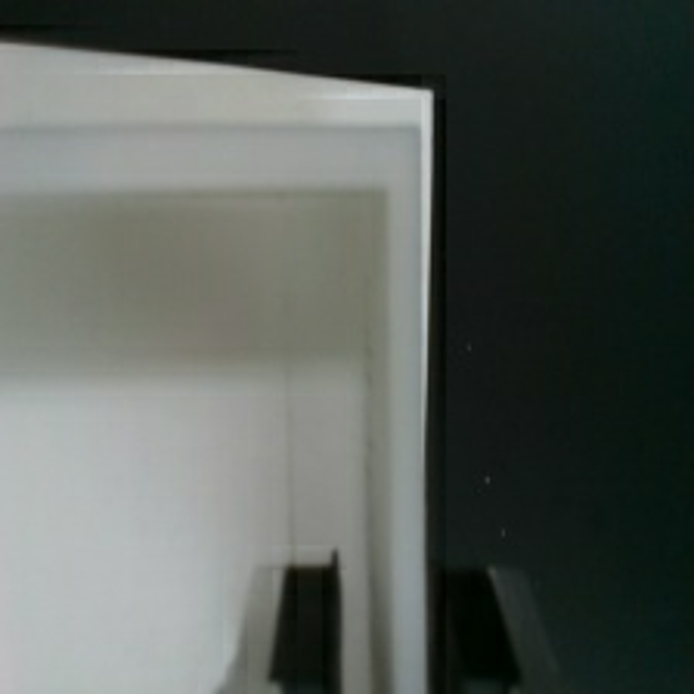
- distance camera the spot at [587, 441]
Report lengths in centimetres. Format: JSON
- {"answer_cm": 19.4}
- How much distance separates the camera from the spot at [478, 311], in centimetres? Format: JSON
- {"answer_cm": 18.6}
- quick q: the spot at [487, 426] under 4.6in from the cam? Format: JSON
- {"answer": false}
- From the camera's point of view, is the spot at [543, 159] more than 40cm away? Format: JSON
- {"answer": false}
